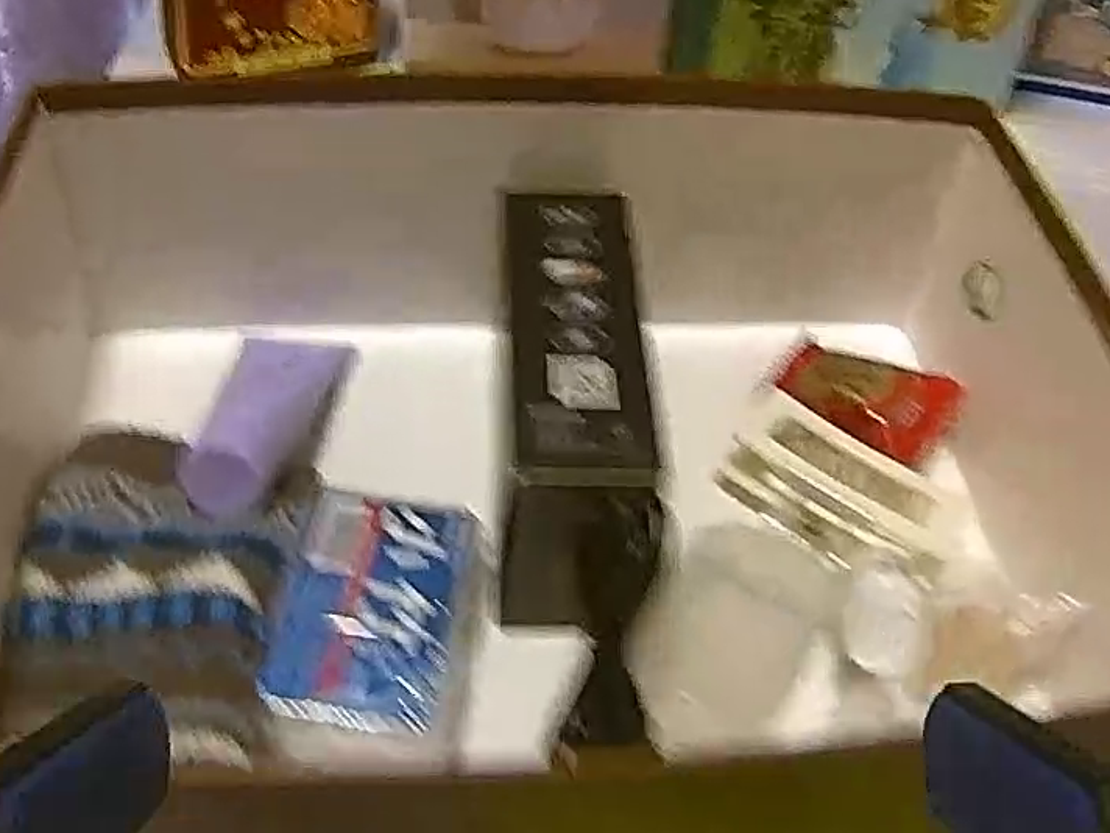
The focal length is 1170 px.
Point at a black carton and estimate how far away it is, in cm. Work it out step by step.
Pixel: (580, 387)
Edge pixels: (507, 409), (655, 411)
Apparent size = sqrt((655 - 507)**2 + (411 - 409)**2) = 148 px
True size ~ 4.2 cm
Depth = focal length * true size / apparent size = 1170 * 4.2 / 148 = 33.2 cm
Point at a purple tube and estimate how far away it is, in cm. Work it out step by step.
Pixel: (278, 387)
Edge pixels: (215, 398), (302, 443)
Apparent size = sqrt((302 - 215)**2 + (443 - 398)**2) = 98 px
True size ~ 3.2 cm
Depth = focal length * true size / apparent size = 1170 * 3.2 / 98 = 38.2 cm
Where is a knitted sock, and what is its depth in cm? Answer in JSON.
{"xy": [130, 585], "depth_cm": 32.8}
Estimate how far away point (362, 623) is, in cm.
32.9
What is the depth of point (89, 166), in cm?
38.1
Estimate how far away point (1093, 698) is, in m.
0.33
